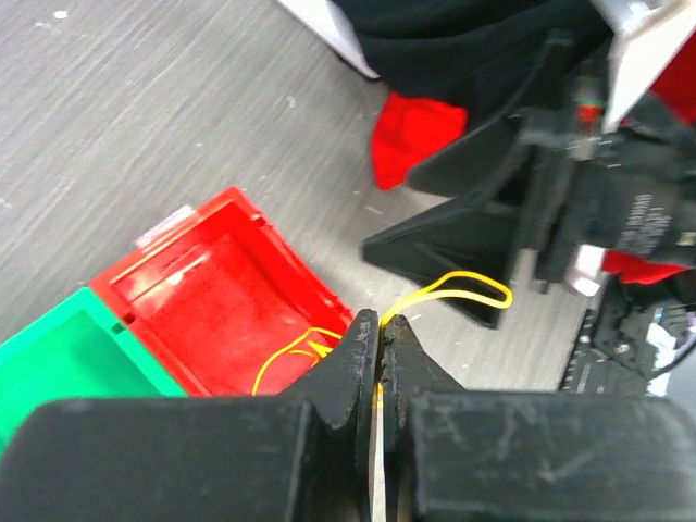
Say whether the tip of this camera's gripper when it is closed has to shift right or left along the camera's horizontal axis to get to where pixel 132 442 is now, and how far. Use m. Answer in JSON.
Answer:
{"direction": "left", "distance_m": 0.025}

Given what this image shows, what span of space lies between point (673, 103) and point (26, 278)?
0.564 metres

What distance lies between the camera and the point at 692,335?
21.75 inches

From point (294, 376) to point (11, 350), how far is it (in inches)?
7.84

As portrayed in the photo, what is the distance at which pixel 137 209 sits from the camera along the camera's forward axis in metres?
0.415

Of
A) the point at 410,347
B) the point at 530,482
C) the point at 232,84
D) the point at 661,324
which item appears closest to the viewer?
the point at 530,482

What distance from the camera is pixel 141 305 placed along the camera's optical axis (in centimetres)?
39.3

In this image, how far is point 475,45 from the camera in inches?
11.96

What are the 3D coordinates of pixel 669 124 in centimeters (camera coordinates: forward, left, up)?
(18.3, -13.3, 5.7)

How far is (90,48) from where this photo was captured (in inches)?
17.21

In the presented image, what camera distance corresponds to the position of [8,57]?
0.416 m

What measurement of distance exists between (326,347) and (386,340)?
31.8 centimetres

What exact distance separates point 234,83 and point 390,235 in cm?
31.7

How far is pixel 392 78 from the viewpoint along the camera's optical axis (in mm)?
424

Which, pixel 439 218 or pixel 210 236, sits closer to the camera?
pixel 439 218

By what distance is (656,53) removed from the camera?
157mm

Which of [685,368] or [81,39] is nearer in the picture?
[81,39]

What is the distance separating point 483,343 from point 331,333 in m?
0.170

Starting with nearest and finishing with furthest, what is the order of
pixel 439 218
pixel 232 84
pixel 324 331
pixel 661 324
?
1. pixel 439 218
2. pixel 324 331
3. pixel 232 84
4. pixel 661 324

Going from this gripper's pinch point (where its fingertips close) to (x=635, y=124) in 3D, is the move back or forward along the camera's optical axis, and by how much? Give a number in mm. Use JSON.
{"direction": "forward", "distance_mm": 33}

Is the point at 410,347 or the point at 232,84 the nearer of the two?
the point at 410,347

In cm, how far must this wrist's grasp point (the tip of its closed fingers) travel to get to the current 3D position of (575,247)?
10.3

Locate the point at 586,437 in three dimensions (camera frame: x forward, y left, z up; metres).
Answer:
(0.031, -0.017, -0.012)

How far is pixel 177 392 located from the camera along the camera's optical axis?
0.317 metres

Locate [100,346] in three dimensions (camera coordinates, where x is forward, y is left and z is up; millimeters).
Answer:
(379, 191, -66)

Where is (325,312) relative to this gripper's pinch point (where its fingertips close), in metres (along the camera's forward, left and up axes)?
(0.229, 0.027, -0.022)

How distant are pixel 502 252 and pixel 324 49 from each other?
1.269 ft
